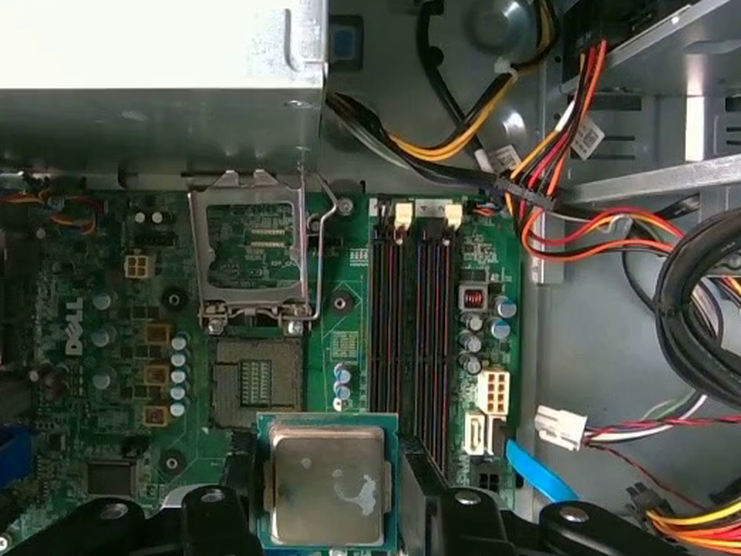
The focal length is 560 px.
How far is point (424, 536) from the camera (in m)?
0.110
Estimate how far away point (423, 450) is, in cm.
13.9
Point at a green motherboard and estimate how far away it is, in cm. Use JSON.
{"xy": [144, 394], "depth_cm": 25.4}
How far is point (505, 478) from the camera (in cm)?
24.7
